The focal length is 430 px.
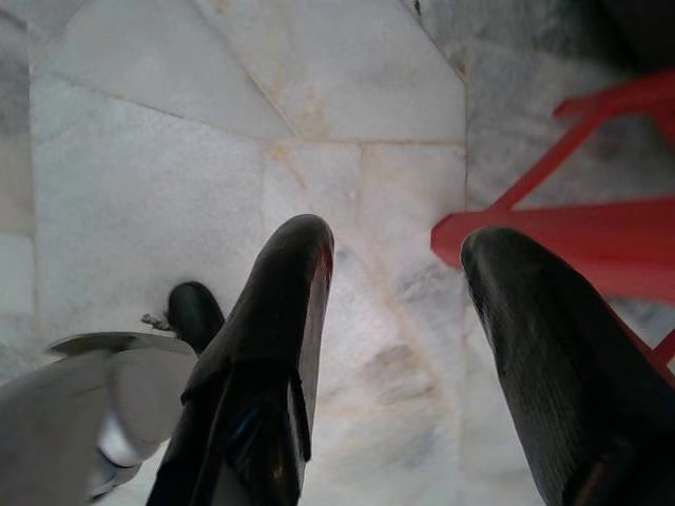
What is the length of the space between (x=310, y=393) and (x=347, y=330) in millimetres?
616

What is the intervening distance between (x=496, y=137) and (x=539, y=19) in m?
0.201

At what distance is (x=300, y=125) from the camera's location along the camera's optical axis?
64.7cm

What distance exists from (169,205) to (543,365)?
2.092 feet

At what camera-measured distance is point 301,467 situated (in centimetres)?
6.7

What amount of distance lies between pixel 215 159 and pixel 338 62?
235 millimetres

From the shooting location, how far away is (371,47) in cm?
65.3

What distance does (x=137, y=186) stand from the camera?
62.5 cm

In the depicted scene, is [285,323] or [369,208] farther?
[369,208]

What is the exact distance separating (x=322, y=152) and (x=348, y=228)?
122 millimetres

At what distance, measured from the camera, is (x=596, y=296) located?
6.9cm

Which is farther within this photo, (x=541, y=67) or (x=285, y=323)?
(x=541, y=67)

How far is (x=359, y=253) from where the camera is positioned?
0.669 meters

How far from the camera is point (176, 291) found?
0.627m

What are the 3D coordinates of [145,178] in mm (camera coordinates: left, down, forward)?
(283, -103, 626)

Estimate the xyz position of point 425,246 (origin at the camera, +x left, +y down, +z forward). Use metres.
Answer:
(-0.138, -0.005, 0.679)

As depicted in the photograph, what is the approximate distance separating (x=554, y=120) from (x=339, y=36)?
14.49 inches

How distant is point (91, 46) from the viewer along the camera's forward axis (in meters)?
0.608

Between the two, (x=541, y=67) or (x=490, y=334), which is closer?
(x=490, y=334)

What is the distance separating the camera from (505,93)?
2.230 feet

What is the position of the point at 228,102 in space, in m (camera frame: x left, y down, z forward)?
(0.162, -0.217, 0.633)
